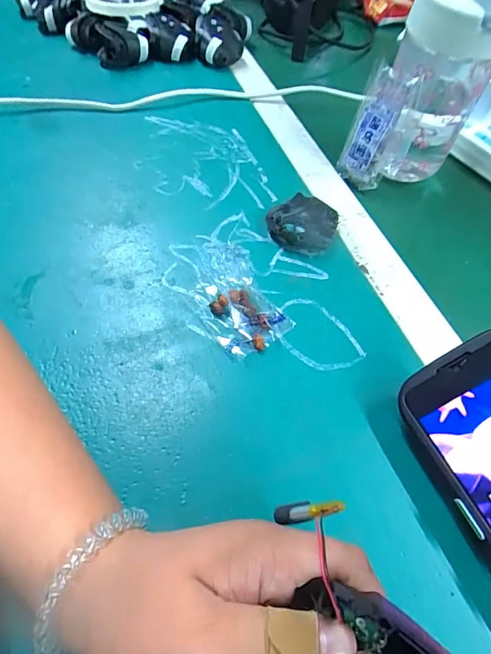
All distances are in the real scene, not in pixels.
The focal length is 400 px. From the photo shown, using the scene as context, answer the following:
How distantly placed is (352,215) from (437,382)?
0.630 ft

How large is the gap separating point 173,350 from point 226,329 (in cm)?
4.1

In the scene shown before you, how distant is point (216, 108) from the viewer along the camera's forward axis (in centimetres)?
45.7

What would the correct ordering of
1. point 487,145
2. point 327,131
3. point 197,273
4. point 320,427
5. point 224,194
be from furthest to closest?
1. point 327,131
2. point 487,145
3. point 224,194
4. point 197,273
5. point 320,427

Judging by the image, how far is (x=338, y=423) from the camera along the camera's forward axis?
262 mm

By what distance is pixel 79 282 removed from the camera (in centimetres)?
31.3

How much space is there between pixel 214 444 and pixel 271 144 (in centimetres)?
32.4

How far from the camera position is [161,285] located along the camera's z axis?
0.316 m

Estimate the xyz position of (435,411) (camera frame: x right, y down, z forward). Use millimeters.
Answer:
(113, 50, 236)

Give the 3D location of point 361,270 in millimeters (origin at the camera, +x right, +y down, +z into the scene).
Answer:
(98, -48, 334)

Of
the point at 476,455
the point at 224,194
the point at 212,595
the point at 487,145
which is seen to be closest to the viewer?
the point at 212,595

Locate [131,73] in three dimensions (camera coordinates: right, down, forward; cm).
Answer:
(-14.1, -31.7, 49.3)

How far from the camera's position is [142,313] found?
0.300 metres

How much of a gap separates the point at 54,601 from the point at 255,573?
7.8cm

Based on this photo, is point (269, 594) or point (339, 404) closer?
point (269, 594)

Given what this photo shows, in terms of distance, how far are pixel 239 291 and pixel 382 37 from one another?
1.761 ft

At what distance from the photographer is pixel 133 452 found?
24.5 cm

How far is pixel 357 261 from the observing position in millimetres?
341

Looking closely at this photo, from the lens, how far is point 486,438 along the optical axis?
0.723 feet

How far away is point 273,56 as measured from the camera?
1.870 ft

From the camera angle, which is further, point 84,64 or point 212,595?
point 84,64

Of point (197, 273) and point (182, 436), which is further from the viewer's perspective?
point (197, 273)

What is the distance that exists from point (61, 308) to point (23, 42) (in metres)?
0.469
